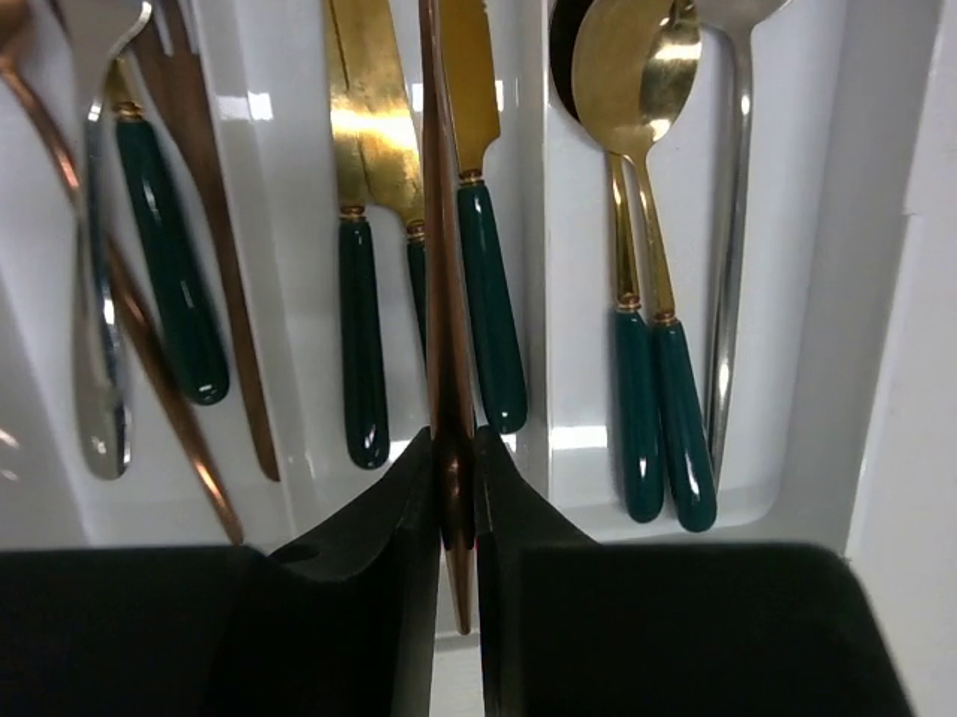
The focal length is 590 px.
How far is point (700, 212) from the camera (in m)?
0.19
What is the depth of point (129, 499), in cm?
20.1
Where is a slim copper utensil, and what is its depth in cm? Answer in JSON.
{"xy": [171, 73], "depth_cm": 15.5}
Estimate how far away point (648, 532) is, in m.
0.23
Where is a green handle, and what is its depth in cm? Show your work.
Location: (190, 335)
Endpoints: (131, 121), (209, 403)
Apparent span = √((209 − 131)² + (403 − 121)²) = 293 px
True span ≈ 8.2 cm
Distance from the camera = focal length × true span ÷ apparent span = 590 × 8.2 ÷ 293 = 16.5 cm
